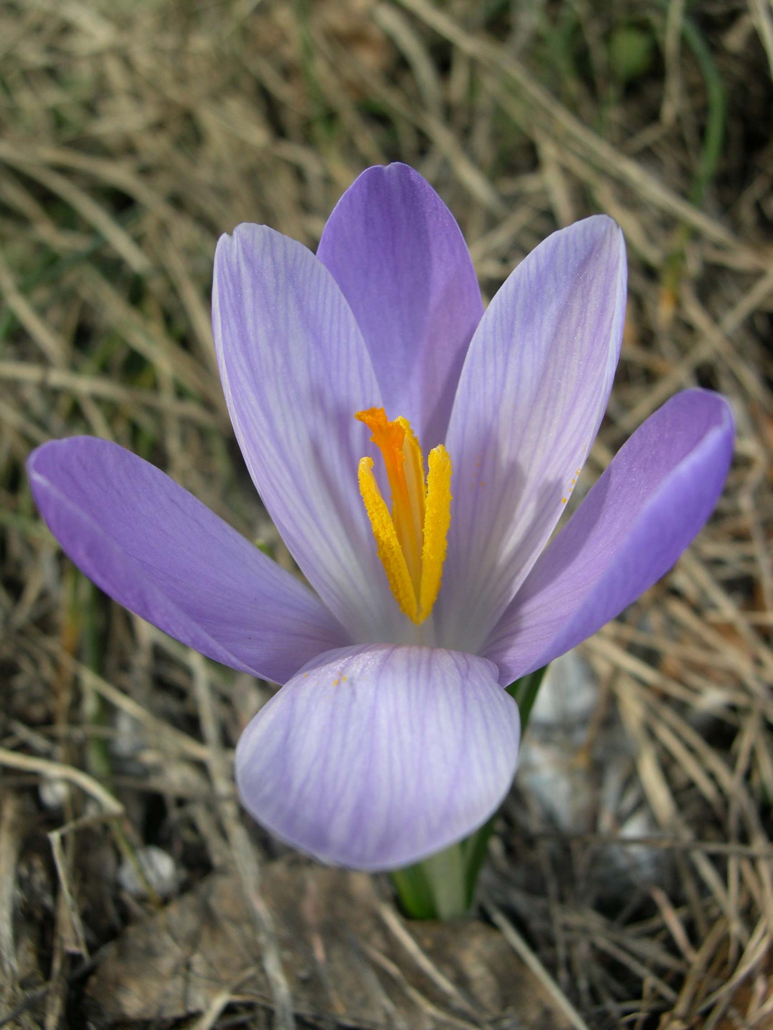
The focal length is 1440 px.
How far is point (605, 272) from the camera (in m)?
0.13
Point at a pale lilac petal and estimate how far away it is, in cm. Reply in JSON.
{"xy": [528, 416], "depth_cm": 13.9}
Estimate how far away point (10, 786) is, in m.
0.16
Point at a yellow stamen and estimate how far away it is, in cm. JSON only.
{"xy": [408, 511], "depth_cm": 13.9}
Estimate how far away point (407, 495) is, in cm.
13.9
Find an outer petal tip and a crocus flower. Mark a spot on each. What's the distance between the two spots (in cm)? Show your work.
Outer petal tip: pixel (175, 561), depth ≈ 12.8 cm
Crocus flower: pixel (410, 561), depth ≈ 14.2 cm
Gap across the image ≈ 2.1 cm
Depth gap = 14.2 - 12.8 = 1.4 cm
Total distance = √(gap across the image² + depth gap²) = √(2.1² + 1.4²) = 2.5 cm
